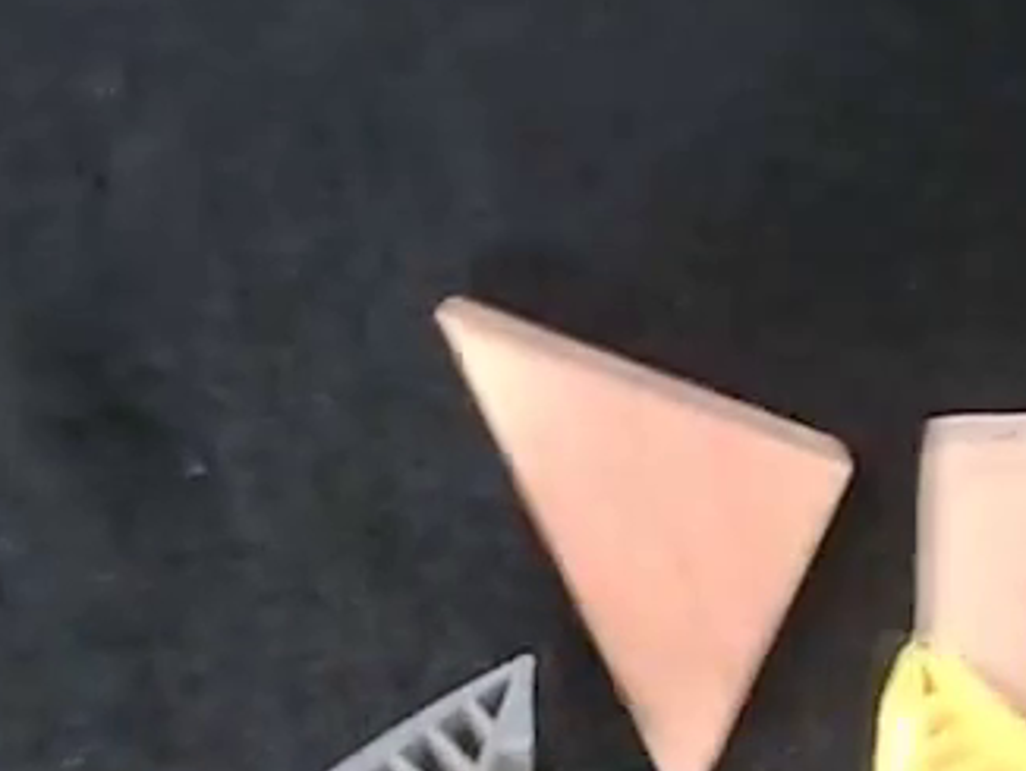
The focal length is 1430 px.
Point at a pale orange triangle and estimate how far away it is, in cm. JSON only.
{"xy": [659, 520], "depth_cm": 12.1}
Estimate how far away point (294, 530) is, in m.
0.121
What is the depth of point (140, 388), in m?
0.118
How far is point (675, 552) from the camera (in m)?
0.121
